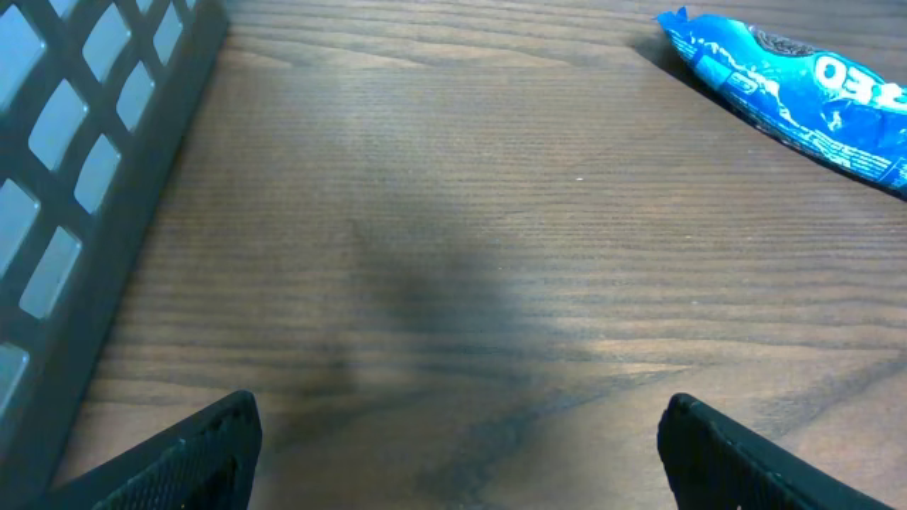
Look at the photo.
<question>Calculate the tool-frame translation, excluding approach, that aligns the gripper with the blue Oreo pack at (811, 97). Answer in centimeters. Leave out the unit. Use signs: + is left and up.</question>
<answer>[-18.4, 4.2]</answer>
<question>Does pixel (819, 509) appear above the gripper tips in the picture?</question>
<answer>no</answer>
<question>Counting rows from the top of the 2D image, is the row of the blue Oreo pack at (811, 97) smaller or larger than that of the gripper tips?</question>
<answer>smaller</answer>
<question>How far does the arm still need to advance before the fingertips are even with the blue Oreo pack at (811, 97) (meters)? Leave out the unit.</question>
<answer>0.178</answer>
